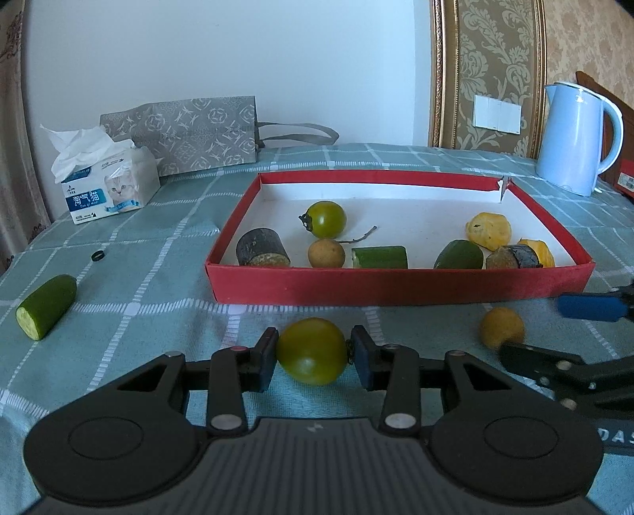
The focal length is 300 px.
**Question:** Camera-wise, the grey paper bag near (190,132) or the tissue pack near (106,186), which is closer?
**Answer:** tissue pack

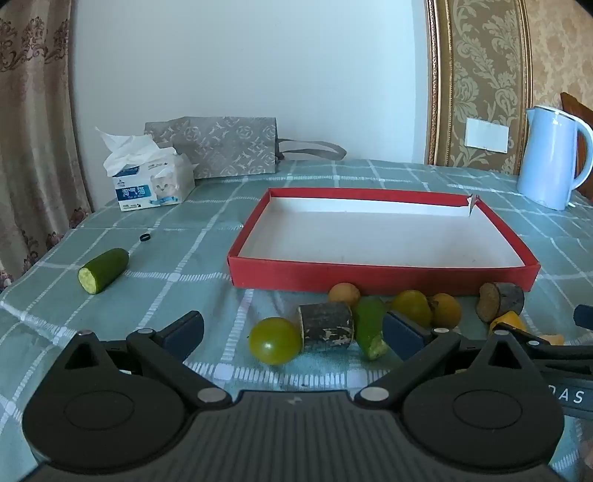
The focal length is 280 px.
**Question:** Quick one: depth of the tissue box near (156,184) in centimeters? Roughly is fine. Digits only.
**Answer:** 43

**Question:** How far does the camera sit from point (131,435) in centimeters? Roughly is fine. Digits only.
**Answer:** 4

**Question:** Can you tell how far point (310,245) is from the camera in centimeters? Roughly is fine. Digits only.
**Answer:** 32

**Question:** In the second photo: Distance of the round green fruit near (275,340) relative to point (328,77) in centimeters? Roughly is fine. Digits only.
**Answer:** 79

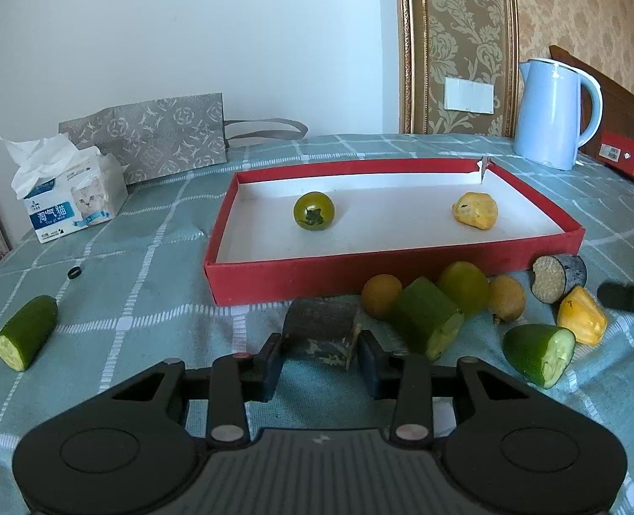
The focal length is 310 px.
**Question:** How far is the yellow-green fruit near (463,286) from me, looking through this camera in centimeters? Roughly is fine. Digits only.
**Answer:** 17

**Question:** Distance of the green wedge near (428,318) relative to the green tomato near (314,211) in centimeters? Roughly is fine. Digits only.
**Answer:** 14

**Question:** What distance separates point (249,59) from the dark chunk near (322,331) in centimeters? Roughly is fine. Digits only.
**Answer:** 75

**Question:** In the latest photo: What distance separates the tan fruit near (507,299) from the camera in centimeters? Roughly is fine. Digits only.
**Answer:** 17

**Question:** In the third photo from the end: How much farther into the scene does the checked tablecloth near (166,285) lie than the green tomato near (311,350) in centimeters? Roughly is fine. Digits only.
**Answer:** 9

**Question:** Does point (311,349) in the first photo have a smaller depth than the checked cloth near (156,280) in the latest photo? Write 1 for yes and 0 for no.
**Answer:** 1

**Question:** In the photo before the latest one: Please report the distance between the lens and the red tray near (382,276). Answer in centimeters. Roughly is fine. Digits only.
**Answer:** 23

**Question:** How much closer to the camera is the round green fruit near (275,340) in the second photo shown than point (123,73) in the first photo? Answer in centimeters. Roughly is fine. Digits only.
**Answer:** 40

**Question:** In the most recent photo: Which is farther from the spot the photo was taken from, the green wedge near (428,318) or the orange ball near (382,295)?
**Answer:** orange ball

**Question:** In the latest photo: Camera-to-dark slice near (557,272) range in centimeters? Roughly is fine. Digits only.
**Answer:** 17

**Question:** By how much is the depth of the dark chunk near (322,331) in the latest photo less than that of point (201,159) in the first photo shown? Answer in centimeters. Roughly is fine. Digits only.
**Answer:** 31

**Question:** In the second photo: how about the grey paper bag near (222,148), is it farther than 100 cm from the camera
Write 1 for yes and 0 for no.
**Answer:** 0

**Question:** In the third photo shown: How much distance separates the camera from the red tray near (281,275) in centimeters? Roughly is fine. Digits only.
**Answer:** 19

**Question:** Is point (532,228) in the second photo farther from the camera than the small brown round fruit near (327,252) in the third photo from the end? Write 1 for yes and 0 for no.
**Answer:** 1

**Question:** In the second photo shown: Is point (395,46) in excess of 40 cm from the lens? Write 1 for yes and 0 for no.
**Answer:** 1

